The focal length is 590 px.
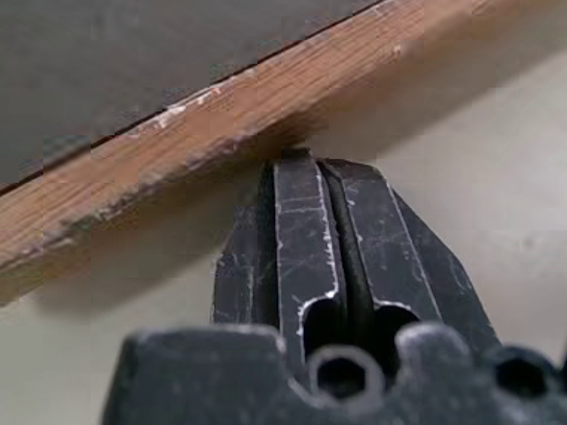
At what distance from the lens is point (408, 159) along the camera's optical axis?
114 mm

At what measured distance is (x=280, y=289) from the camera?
6.7cm

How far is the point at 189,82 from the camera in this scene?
0.089 meters

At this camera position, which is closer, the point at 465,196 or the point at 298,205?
the point at 298,205

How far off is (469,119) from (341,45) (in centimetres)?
3.8

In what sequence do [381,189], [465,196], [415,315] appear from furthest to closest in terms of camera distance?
[465,196], [381,189], [415,315]

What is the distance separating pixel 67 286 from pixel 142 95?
0.138ft

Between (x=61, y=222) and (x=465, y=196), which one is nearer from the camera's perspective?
(x=61, y=222)

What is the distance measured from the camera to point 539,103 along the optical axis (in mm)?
117

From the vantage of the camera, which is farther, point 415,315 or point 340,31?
point 340,31

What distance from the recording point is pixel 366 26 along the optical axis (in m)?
0.092

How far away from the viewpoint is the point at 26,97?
0.285 feet

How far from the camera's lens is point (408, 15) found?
9.2cm

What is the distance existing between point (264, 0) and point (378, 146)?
0.037m

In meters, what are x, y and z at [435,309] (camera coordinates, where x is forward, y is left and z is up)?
(0.064, -0.016, -0.010)

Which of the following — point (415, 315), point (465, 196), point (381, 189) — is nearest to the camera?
point (415, 315)

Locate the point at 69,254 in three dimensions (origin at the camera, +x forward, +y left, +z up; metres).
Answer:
(0.087, 0.032, -0.006)

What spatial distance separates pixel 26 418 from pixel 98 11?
0.070m

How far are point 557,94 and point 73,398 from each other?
108 mm

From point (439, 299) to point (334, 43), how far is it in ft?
0.145

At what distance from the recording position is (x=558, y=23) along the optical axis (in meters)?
0.122

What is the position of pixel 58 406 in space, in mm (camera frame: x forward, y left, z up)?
(104, 38, -33)

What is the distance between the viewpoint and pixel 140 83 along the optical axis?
8.8 centimetres
